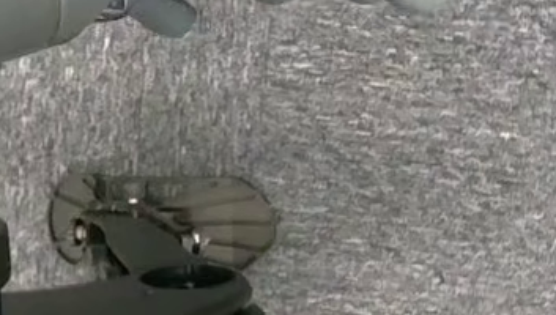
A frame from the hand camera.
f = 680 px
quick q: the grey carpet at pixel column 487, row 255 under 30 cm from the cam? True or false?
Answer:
false
